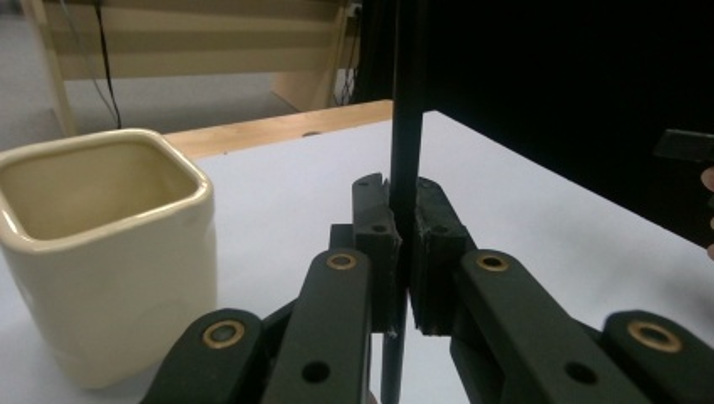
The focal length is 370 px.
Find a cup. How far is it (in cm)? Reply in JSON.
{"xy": [108, 229], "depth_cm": 14.4}
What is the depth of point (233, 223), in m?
0.320
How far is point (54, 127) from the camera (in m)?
1.616
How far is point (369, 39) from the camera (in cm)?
148.6
